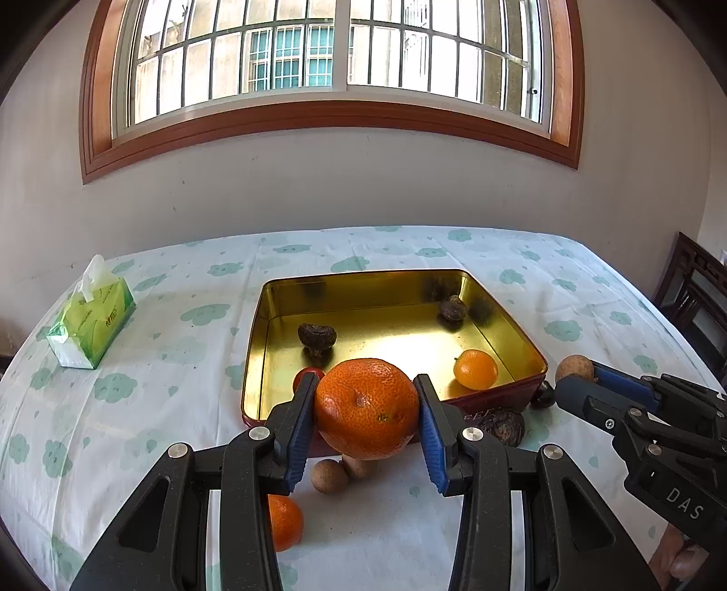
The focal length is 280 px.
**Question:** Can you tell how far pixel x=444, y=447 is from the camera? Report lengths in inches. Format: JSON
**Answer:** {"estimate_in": 2.9}

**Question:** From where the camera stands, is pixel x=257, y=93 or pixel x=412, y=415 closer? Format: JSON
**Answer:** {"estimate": "pixel x=412, y=415"}

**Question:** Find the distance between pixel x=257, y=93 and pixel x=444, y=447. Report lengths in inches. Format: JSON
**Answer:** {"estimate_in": 33.3}

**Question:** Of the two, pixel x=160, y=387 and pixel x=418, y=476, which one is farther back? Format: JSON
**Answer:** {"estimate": "pixel x=160, y=387"}

